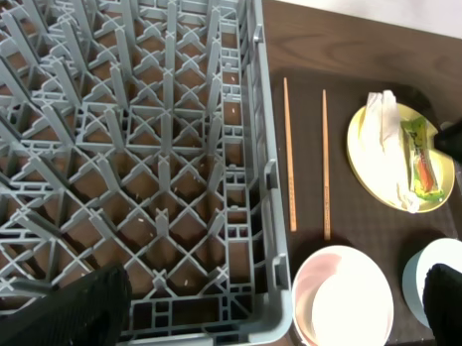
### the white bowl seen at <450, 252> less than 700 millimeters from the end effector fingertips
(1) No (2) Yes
(2)

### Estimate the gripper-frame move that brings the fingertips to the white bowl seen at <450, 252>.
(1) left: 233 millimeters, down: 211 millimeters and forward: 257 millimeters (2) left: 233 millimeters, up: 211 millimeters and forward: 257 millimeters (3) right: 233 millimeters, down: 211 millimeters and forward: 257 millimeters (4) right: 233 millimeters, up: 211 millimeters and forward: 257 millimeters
(3)

